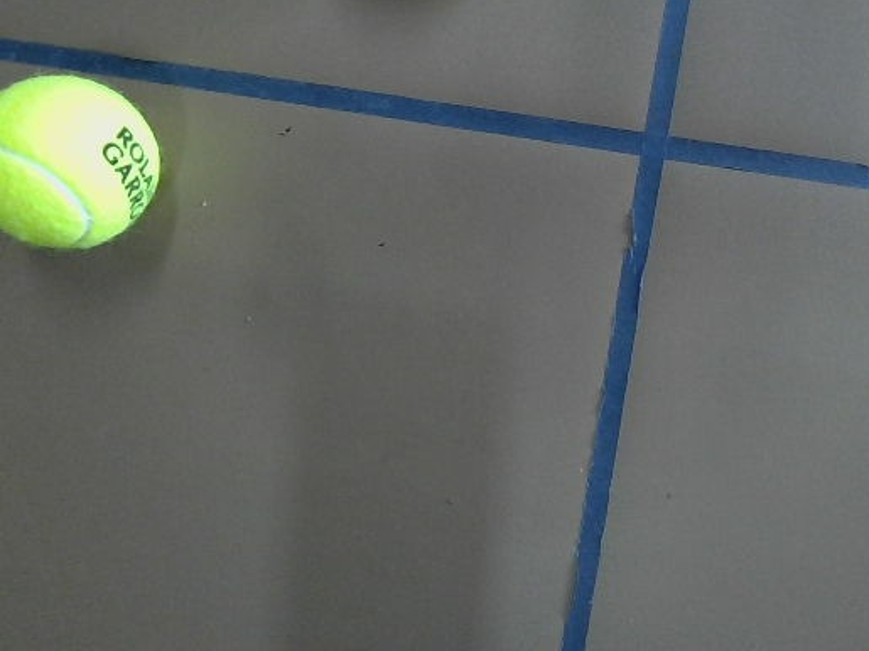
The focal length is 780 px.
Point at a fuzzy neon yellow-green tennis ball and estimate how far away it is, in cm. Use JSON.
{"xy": [80, 162], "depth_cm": 28.8}
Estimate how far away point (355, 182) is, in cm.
33.9
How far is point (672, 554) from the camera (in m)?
0.332
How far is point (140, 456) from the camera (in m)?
0.345
